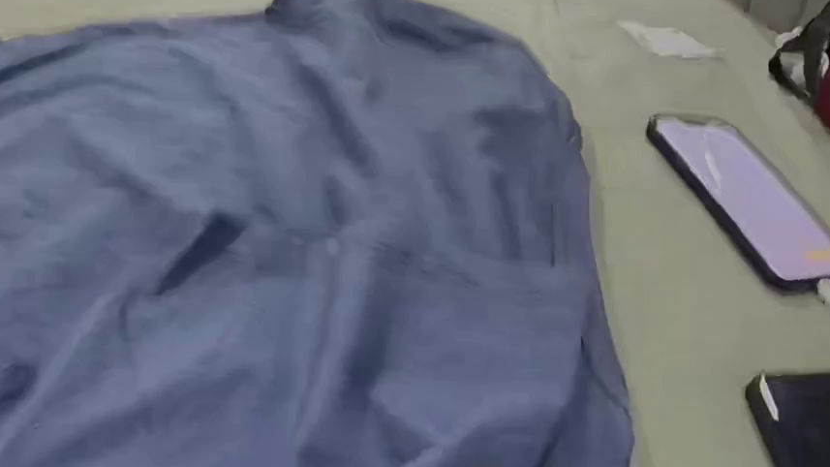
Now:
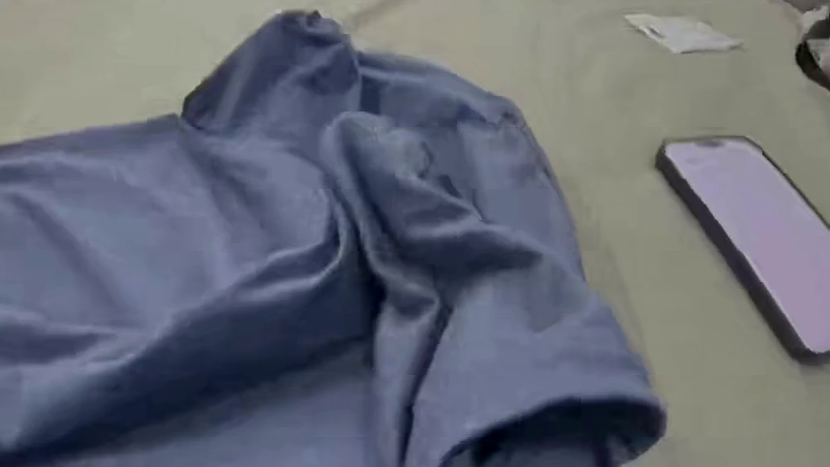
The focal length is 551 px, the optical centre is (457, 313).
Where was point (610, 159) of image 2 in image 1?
[606, 125]
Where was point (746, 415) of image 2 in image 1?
[728, 320]
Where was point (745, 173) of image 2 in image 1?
[724, 148]
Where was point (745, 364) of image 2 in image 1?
[725, 285]
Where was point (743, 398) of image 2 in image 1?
[725, 308]
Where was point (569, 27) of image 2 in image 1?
[567, 26]
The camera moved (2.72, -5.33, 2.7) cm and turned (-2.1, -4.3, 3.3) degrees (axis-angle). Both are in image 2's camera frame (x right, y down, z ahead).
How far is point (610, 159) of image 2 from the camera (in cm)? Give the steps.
In image 1: (606, 125)
Lens distortion: too large to triangulate
Depth ≈ 31.1 cm
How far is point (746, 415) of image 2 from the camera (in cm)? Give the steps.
In image 1: (728, 320)
Lens distortion: too large to triangulate
Depth ≈ 19.9 cm
